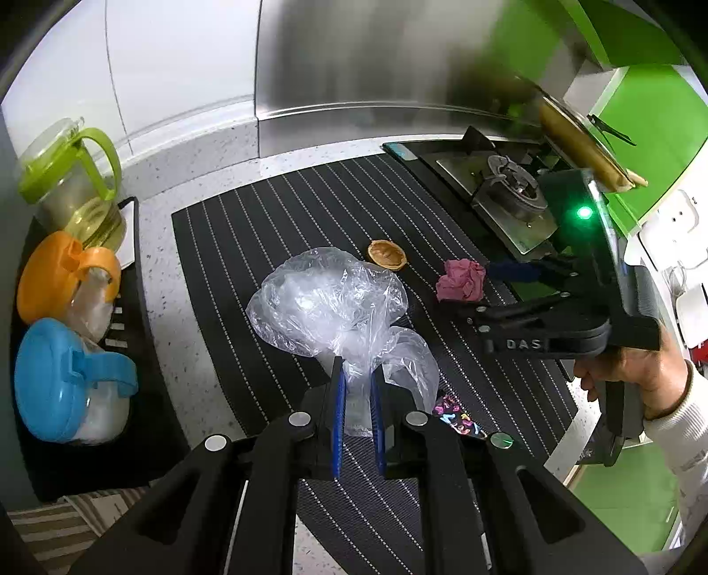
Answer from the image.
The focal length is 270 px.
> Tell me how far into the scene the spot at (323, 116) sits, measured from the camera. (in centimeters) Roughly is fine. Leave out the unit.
30
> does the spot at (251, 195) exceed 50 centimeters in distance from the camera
no
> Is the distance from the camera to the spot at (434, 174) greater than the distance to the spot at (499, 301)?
yes
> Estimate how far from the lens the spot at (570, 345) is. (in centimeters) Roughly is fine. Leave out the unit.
11
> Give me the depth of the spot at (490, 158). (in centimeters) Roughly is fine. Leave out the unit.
34
